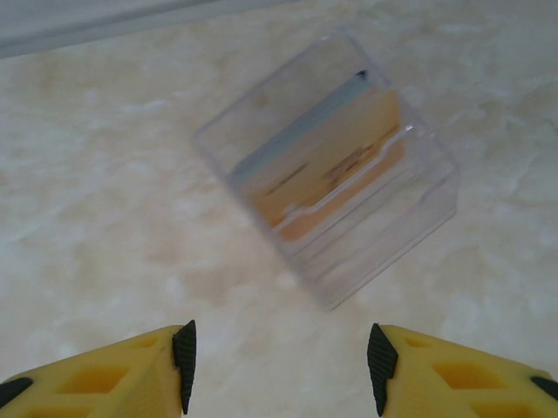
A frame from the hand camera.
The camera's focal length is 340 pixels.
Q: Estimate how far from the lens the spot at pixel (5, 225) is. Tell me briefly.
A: 26.3 centimeters, roughly.
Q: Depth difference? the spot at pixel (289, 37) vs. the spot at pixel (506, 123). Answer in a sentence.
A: The gap is 3.9 centimeters.
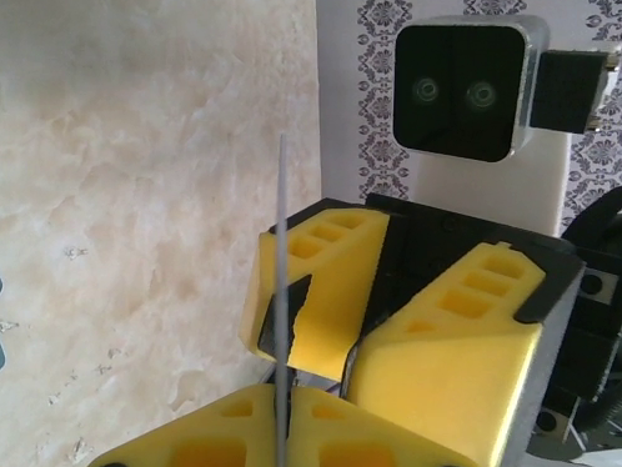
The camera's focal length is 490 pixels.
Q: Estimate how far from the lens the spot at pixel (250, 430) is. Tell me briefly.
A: 7.3 centimeters, roughly.
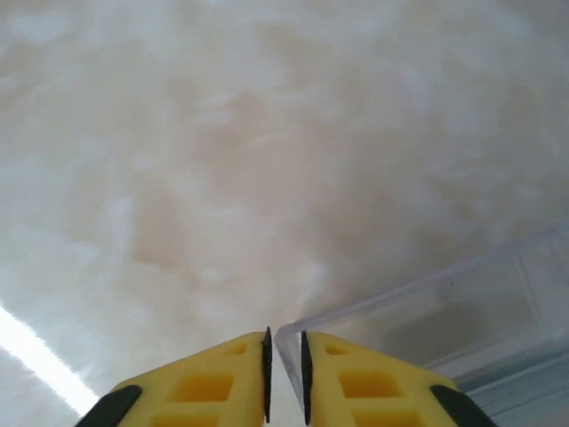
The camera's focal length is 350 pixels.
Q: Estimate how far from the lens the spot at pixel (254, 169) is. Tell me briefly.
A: 14.9 centimeters, roughly.
